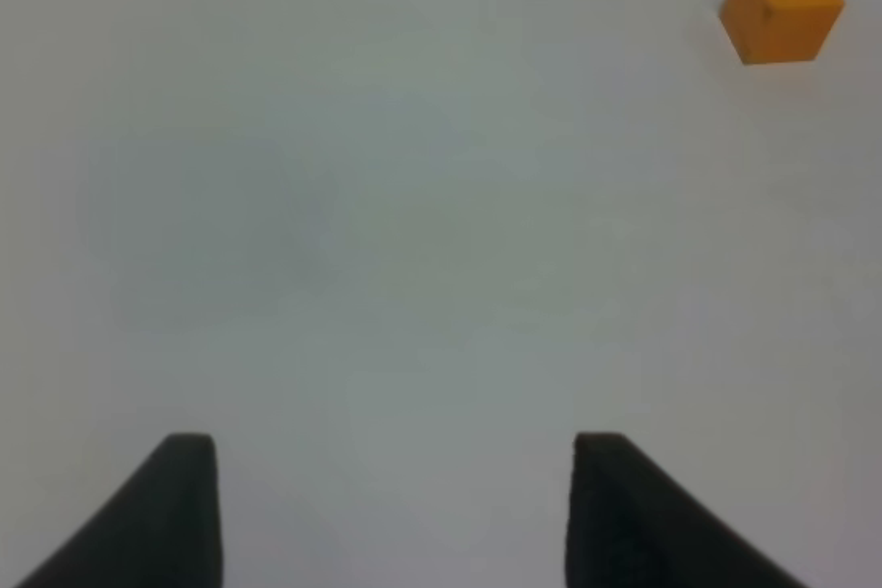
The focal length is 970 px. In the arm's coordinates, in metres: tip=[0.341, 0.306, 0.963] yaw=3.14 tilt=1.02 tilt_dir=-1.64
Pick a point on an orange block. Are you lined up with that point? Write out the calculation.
Orange block: at (783, 5)
Going straight down, the gripper lands: below the image
Error right in the image ~ 0.225 m
Error up in the image ~ 0.328 m
Image right, in the arm's axes = (cos(yaw), sin(yaw)) = (cos(3.14), sin(3.14)) = (-1.000, 0.002)
Image up, in the arm's axes = (-sin(yaw), cos(yaw)) = (-0.002, -1.000)
Move = error right * image right + error up * image up = 0.225 * (-1.000, 0.002) + 0.328 * (-0.002, -1.000) = (-0.226, -0.328) m
Target = tip + move = (0.341, 0.306) + (-0.226, -0.328) = (0.115, -0.022) m
Length of the move = sqrt((-0.226)**2 + (-0.328)**2) = 0.398 m
Lined up (within 0.02 m)? 0.398 >= 0.02, so no
